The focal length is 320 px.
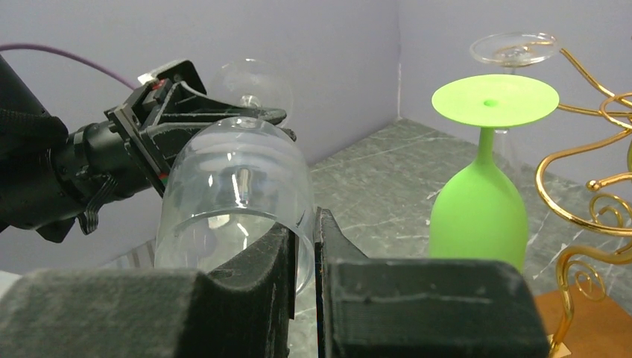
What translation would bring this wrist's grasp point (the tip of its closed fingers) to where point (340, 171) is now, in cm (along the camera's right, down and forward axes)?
(5.1, -3.2, 61.5)

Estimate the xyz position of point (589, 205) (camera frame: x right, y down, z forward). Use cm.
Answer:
(44.1, 4.6, 52.7)

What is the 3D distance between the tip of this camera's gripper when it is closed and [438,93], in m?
0.15

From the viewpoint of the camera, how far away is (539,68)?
1.911 feet

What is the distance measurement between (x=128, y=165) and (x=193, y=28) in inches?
17.18

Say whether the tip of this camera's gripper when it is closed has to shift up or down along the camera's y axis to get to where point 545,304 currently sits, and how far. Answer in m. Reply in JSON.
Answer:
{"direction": "down", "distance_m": 0.147}

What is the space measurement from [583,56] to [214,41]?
62.9cm

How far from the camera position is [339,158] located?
2.669 feet

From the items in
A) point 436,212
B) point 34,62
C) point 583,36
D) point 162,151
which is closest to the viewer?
point 162,151

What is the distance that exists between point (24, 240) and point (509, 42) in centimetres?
76.5

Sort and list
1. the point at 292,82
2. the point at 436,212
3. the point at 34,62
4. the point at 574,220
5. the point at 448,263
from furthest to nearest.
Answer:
the point at 292,82 → the point at 34,62 → the point at 436,212 → the point at 574,220 → the point at 448,263

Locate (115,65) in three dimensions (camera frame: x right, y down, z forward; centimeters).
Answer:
(-33.4, -18.2, 51.9)

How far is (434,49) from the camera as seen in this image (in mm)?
758

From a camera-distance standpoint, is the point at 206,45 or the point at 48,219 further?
the point at 206,45

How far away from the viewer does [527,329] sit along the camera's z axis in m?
0.03

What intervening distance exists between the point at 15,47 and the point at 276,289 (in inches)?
23.37

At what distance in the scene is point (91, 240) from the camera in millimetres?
612

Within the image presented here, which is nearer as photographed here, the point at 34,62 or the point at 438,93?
the point at 438,93

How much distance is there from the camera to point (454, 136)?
803 mm

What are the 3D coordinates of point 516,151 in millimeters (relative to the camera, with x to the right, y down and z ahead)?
(418, -57, 688)

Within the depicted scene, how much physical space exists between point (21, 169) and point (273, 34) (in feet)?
1.72

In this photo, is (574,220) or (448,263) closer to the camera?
(448,263)

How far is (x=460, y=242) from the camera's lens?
0.26 metres

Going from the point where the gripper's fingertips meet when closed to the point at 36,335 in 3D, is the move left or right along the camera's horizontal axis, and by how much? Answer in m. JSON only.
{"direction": "left", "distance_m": 0.021}

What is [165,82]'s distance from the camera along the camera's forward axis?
25.2 centimetres

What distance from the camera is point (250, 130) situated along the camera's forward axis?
166 mm

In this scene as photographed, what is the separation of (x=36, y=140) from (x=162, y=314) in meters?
0.25
